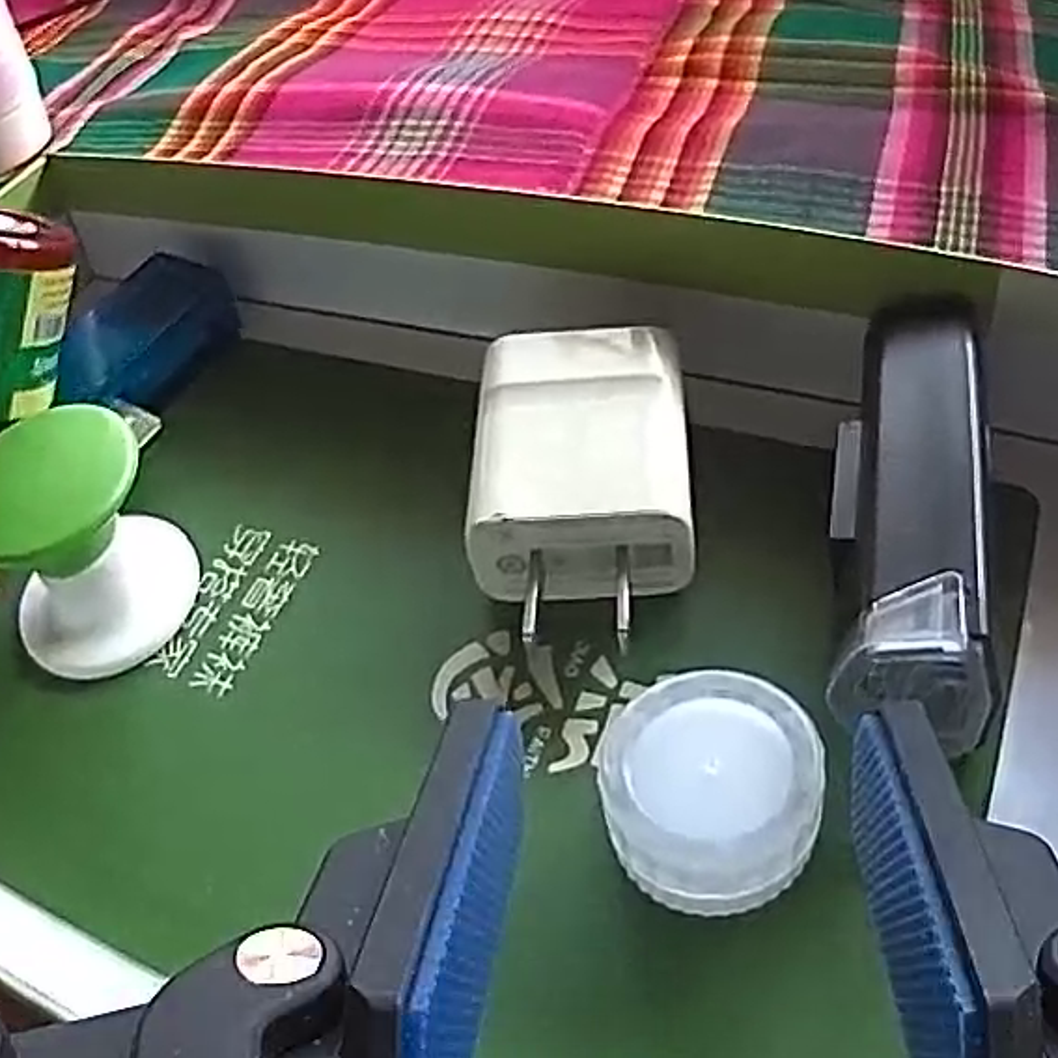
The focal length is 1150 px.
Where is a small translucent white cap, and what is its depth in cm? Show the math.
Position in the image: (709, 764)
Edge pixels: (710, 670), (710, 915)
Span in pixels = 915 − 670 = 245 px
True span ≈ 3.0 cm
Distance from the camera = focal length × true span / span in pixels = 1150 × 3.0 / 245 = 14.1 cm
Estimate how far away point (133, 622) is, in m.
0.17
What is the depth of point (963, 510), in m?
0.15
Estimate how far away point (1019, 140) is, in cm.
27.0
